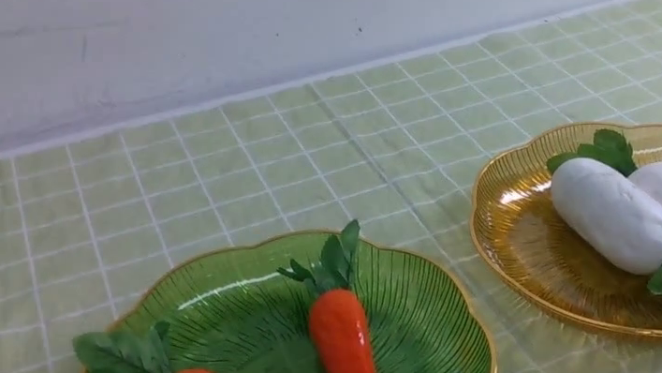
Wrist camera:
**Question:** Would point x=158, y=207 be more than 1200 millimetres from the camera in this shot? True or false?
**Answer:** false

**Question:** Would point x=362, y=322 be more than 830 millimetres from the camera in this shot? True or false?
**Answer:** false

**Question:** Would point x=463, y=76 be more than 600 millimetres from the camera in this shot? True or false?
**Answer:** true

**Question:** Would point x=133, y=190 be more than 2000 millimetres from the camera in this shot? True or false?
**Answer:** false

**Question:** Would point x=160, y=171 be more than 2000 millimetres from the camera in this shot? True or false?
**Answer:** false

**Question:** Would point x=522, y=159 be more than 1000 millimetres from the camera in this shot? True or false?
**Answer:** false

**Question:** Quick one: depth of point x=247, y=81? Answer in mm. Just the number.
**Answer:** 876

